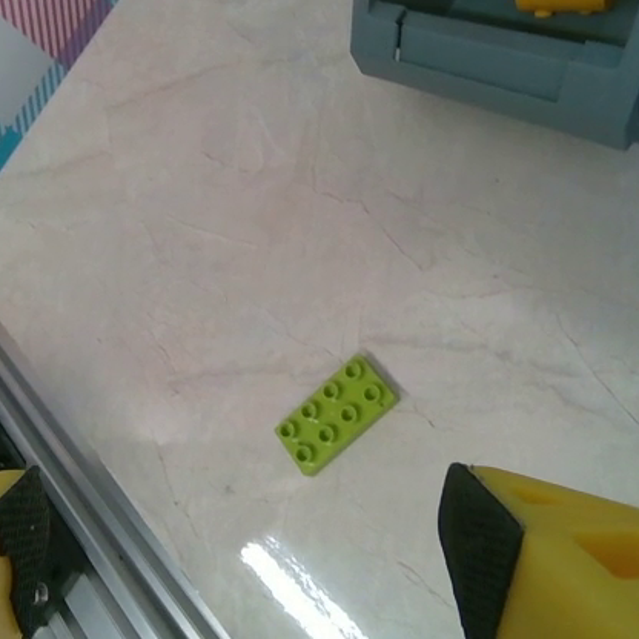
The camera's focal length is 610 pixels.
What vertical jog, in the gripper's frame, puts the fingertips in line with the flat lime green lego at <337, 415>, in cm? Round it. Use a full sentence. The up/down offset of the flat lime green lego at <337, 415> from the tool axis, in the gripper's own frame, is 13 cm down.
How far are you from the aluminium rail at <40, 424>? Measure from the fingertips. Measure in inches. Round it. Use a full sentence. The distance separating the aluminium rail at <40, 424> from the fingertips is 15 in.
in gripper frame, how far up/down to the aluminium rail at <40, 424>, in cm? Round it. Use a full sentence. The TCP, moving up or down in the gripper's frame to center on the aluminium rail at <40, 424>, needs to go 23 cm down.
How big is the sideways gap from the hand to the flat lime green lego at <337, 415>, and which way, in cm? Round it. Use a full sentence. The left/right gap between the gripper fingers and the flat lime green lego at <337, 415> measures 5 cm to the right.
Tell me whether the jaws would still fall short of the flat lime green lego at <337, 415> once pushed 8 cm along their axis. Yes.
